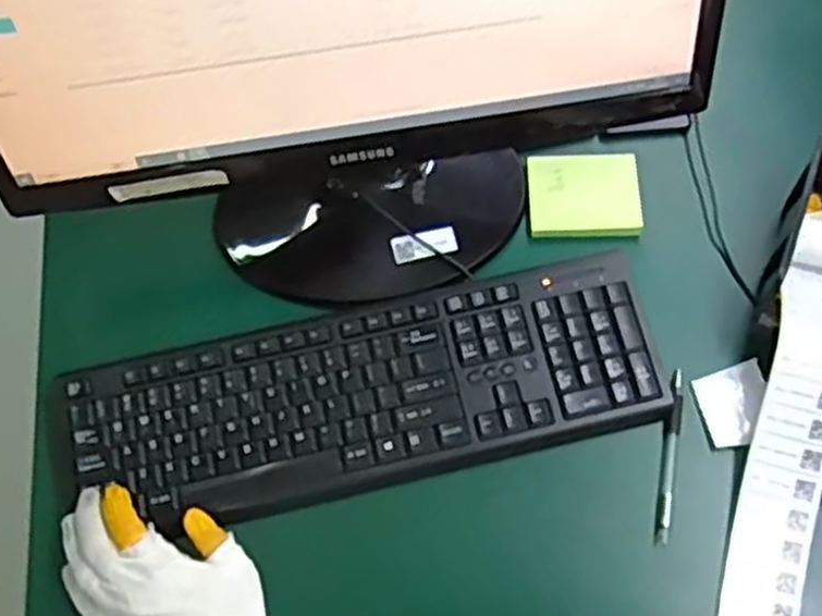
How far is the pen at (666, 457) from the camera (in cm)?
59.6
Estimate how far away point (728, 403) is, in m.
0.61
